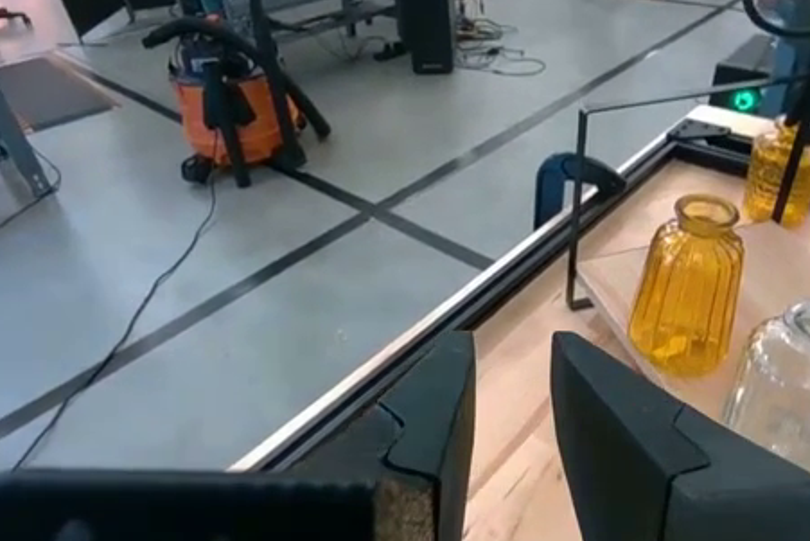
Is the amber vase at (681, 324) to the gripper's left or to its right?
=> To bring the tool in line with the amber vase at (681, 324), nudge it right.
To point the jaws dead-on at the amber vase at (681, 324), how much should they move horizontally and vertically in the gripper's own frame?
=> To line the gripper up with the amber vase at (681, 324) in its own frame, it should move 125 mm right and 111 mm down.
